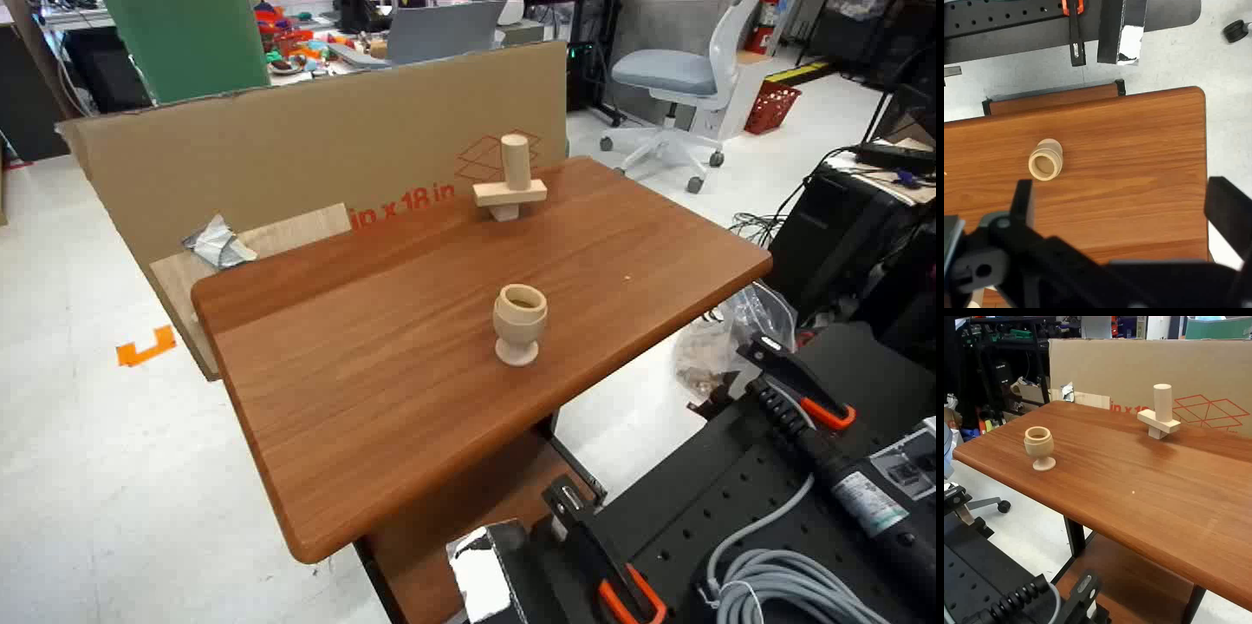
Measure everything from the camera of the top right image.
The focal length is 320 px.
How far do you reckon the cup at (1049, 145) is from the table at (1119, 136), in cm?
10.6
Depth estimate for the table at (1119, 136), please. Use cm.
47.6
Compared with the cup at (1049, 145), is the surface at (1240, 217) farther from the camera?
no
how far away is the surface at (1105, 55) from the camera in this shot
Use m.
0.453
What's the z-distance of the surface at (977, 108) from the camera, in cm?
118.7
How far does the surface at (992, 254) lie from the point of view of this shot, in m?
0.108
